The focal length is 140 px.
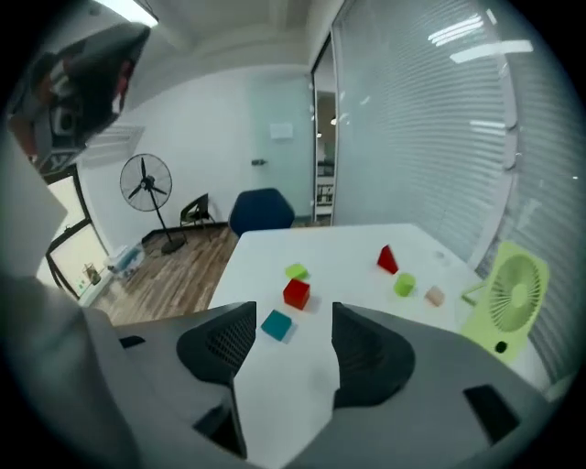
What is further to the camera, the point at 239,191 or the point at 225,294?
the point at 239,191

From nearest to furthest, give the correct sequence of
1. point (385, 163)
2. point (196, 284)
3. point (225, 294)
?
point (225, 294) → point (385, 163) → point (196, 284)

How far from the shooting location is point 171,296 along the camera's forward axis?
1007 millimetres

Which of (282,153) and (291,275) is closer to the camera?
(291,275)

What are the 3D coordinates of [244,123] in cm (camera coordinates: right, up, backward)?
(-64.7, 145.2, -147.2)

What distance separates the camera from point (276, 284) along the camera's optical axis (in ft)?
0.774

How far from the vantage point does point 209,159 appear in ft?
5.350

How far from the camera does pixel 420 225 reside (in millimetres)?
397

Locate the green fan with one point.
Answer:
[508, 292]

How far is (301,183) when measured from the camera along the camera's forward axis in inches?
77.82

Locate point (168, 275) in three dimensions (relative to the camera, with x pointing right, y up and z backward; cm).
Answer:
(-144.0, -47.9, -122.9)

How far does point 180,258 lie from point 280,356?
1.997 metres

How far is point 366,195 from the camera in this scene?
734 millimetres

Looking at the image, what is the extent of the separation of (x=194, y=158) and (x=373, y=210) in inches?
89.41

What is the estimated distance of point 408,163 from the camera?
0.411 metres

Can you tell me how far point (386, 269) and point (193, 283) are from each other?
157.6 cm

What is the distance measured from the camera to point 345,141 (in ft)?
2.855

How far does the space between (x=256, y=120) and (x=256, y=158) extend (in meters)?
0.520

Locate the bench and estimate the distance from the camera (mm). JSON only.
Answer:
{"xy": [348, 242], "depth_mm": 343}
